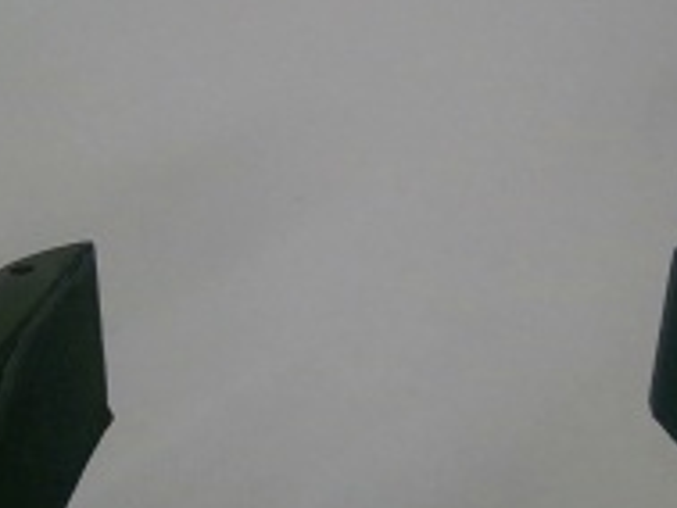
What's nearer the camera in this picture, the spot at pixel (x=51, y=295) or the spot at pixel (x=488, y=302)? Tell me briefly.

That would be the spot at pixel (x=51, y=295).

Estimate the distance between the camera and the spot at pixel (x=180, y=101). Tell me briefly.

0.222 metres, roughly.

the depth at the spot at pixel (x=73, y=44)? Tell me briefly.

Maybe 0.217 metres.

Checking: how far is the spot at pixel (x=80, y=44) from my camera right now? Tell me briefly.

0.218 metres or so.

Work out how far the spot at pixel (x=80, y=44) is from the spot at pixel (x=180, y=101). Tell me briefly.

Straight line: 0.032 metres.

